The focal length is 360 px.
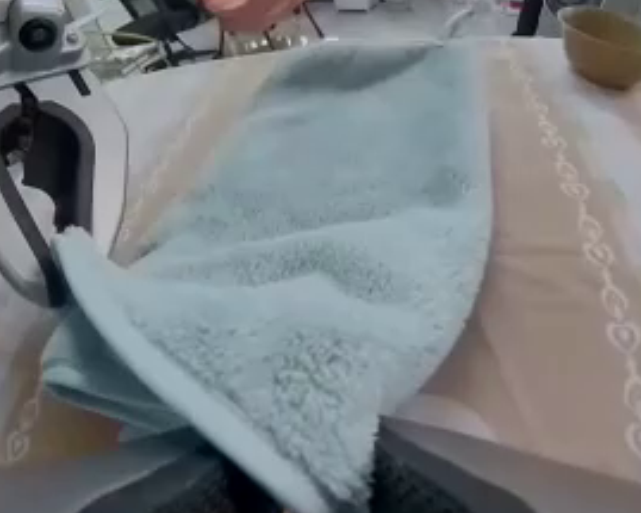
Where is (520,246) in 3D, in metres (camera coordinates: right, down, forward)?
(0.116, -0.005, 0.192)

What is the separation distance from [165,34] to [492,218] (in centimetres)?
259.0

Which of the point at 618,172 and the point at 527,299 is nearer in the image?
the point at 527,299

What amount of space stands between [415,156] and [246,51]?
8.704 ft

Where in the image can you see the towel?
(310,227)

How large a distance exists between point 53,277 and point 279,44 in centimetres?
270.1

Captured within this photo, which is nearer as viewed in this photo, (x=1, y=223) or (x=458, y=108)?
(x=1, y=223)

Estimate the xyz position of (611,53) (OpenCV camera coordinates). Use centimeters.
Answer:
(26.1, -17.7, 24.0)

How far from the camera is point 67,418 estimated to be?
16.6 centimetres

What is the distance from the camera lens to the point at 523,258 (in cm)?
18.7

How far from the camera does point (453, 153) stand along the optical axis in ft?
0.64

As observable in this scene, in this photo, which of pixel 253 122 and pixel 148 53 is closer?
pixel 253 122

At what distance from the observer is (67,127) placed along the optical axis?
149 mm

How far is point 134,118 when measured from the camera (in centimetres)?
35.5

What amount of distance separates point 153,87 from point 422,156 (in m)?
0.37

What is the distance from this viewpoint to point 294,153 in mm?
226

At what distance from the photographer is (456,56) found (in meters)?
0.24

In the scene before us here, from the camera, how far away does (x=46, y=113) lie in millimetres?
141
